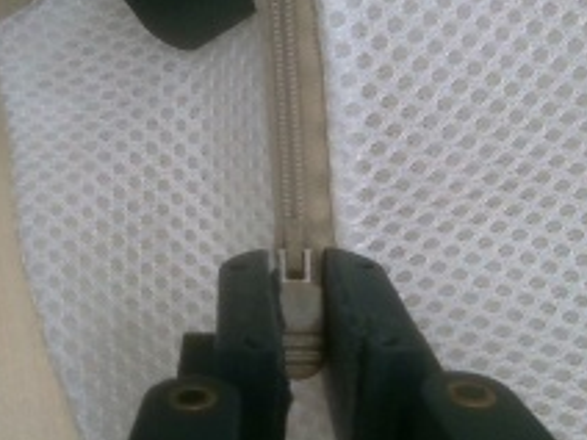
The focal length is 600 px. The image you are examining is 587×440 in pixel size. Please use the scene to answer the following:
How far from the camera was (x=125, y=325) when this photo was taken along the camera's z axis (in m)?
0.130

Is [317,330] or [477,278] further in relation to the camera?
[477,278]

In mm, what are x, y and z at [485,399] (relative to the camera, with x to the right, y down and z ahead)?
(22, 21, 69)

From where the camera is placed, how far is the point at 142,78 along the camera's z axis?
0.462 feet

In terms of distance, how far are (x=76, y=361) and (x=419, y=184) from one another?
0.086 m

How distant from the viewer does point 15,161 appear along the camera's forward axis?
144mm

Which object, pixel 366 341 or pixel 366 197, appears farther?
pixel 366 197

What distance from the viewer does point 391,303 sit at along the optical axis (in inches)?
3.34

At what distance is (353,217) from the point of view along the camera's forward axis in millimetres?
115

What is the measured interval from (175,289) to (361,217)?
0.042 m

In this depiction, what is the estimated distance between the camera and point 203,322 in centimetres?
11.8

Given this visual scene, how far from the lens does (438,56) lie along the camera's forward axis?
0.446ft

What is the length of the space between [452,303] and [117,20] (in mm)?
100

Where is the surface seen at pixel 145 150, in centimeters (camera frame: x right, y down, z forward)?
(-3.4, -1.6, 13.8)

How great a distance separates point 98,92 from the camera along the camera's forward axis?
142 millimetres

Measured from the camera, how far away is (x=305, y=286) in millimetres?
99

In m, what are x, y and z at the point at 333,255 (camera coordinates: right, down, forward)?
(0.006, 0.006, 0.099)

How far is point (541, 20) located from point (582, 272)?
56mm

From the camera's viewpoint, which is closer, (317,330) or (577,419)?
(317,330)

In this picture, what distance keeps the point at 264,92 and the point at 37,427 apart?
92mm

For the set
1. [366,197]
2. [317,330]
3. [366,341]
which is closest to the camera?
[366,341]

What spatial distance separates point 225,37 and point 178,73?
0.014 m

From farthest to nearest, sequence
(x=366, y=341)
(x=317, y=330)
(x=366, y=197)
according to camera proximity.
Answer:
1. (x=366, y=197)
2. (x=317, y=330)
3. (x=366, y=341)
